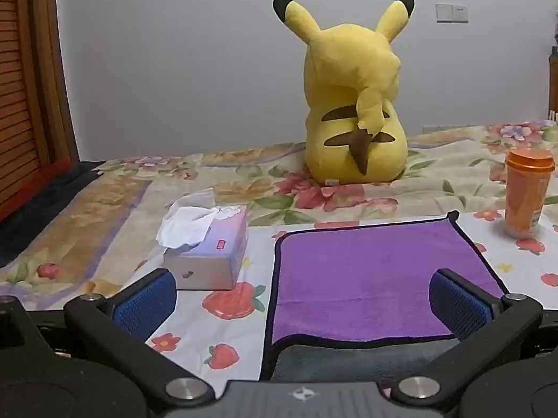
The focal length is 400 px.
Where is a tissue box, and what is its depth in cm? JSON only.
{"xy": [209, 264], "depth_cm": 48.2}
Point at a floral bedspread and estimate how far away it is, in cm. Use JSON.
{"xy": [100, 241], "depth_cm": 63.8}
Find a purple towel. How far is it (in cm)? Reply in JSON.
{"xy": [347, 283], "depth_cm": 49.0}
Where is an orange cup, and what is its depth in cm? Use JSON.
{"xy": [529, 169], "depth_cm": 51.2}
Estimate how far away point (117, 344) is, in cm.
7.3
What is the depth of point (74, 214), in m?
0.709
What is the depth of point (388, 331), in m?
0.398
